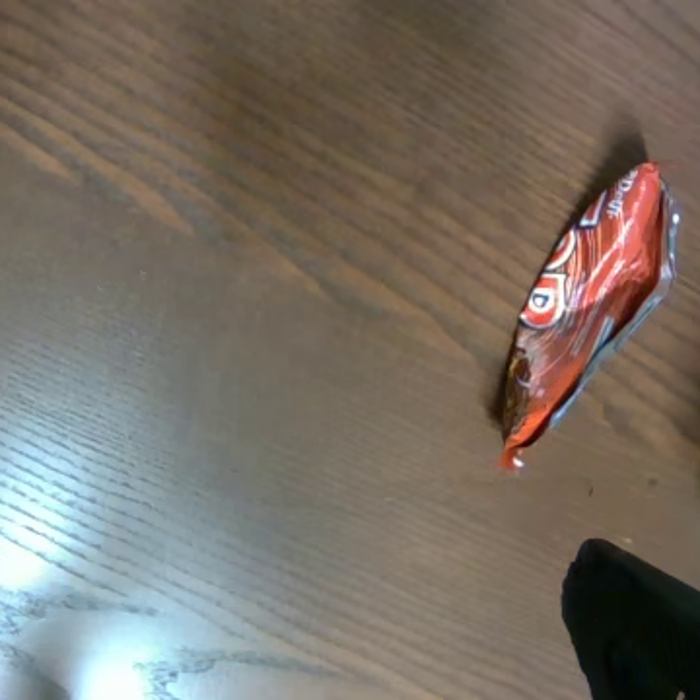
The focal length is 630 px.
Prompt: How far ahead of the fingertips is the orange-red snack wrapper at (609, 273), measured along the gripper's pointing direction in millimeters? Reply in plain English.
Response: 228 millimetres more.

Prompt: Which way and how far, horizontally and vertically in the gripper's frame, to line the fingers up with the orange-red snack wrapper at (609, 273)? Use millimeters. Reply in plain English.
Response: The gripper should go 174 millimetres to the right and 30 millimetres down.

